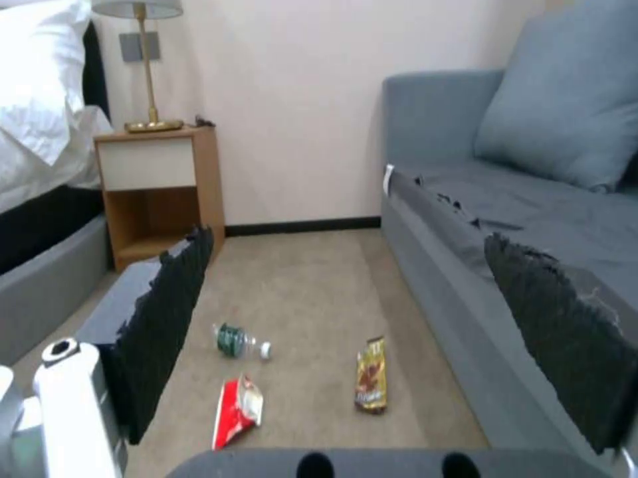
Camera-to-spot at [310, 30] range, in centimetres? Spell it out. one hundred forty-nine centimetres
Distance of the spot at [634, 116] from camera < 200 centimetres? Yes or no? yes
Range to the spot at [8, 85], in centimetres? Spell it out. ninety-three centimetres
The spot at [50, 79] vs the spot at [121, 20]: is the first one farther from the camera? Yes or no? no
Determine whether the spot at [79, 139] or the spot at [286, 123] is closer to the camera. the spot at [79, 139]
